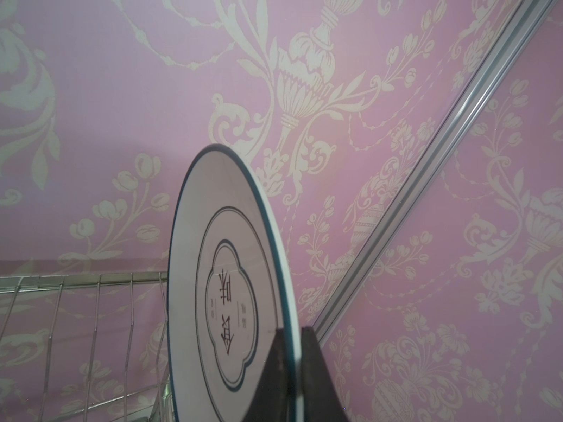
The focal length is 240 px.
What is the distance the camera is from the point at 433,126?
0.417 meters

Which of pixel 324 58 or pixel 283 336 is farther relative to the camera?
pixel 324 58

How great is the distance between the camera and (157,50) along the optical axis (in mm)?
189

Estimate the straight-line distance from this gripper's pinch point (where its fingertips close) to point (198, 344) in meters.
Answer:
0.117

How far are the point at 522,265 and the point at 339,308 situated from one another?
0.360 m

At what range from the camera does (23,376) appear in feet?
0.936

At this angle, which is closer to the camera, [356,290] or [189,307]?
[189,307]

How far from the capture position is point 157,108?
0.210 m

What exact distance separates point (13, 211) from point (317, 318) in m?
0.585

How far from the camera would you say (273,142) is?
28.1cm

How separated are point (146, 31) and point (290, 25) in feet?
0.410

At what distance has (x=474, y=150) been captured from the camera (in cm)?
40.9

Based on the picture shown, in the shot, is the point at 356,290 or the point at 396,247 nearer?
the point at 396,247

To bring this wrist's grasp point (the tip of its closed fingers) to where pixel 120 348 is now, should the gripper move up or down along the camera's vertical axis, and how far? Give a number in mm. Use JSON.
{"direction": "down", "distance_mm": 125}

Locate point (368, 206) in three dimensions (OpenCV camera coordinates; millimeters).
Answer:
(172, -9, 456)

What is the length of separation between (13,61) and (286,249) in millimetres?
341

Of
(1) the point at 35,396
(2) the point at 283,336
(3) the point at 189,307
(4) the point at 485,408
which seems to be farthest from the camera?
(4) the point at 485,408

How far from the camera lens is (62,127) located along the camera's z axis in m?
0.188

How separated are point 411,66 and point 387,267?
0.370 m

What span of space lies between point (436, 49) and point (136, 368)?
0.618 meters

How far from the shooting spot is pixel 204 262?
168 millimetres

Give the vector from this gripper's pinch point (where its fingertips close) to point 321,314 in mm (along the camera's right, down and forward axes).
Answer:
(100, 201, 516)

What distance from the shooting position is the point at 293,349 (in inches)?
2.94

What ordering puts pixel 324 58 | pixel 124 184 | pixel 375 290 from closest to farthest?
1. pixel 124 184
2. pixel 324 58
3. pixel 375 290

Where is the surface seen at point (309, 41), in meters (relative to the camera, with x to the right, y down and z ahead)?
(0.029, -0.163, 0.239)

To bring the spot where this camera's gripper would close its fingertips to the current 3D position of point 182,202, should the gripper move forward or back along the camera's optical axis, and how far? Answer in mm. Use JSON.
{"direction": "forward", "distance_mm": 81}

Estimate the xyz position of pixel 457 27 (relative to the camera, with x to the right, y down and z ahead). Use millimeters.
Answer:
(250, -244, 319)
